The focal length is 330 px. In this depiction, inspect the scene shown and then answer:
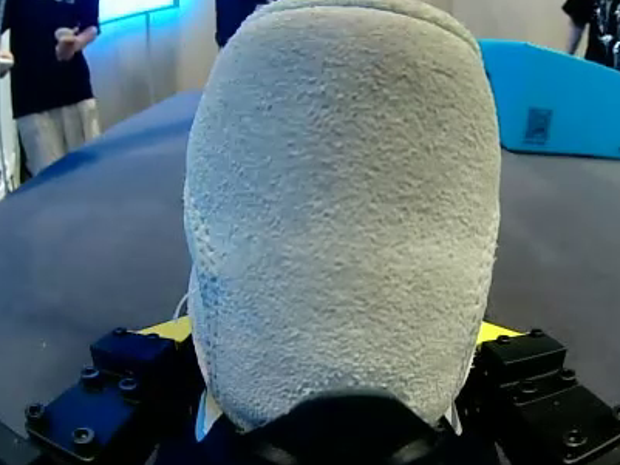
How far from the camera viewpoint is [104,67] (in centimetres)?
147.2

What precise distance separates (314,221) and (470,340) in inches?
1.75

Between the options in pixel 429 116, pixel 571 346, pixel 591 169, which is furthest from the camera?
pixel 591 169

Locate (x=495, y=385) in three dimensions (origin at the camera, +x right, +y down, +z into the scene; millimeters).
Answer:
(44, 39, 65)

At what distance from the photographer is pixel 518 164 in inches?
12.20

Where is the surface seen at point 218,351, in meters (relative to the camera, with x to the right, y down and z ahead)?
(-0.020, 0.026, 0.065)

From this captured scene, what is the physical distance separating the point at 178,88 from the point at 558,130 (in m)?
1.96

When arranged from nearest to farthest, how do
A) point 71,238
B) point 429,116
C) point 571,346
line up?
point 429,116, point 571,346, point 71,238

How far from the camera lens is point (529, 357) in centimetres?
6.2

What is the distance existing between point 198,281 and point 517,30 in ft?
6.83

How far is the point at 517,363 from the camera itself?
6.2 cm

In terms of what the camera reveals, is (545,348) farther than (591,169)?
No

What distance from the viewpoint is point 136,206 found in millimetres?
247

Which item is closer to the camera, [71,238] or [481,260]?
[481,260]

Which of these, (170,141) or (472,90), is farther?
(170,141)

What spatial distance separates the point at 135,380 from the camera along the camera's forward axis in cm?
6.2

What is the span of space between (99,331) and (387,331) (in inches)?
5.81

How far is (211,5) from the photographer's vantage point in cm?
151.0

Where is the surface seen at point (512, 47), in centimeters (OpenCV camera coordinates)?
(25.1, -22.6, 29.8)

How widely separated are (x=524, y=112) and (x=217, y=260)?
40.8cm

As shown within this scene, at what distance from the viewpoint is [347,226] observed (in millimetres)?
56

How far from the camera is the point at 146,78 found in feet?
5.34

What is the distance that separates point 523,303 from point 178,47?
2.06 m
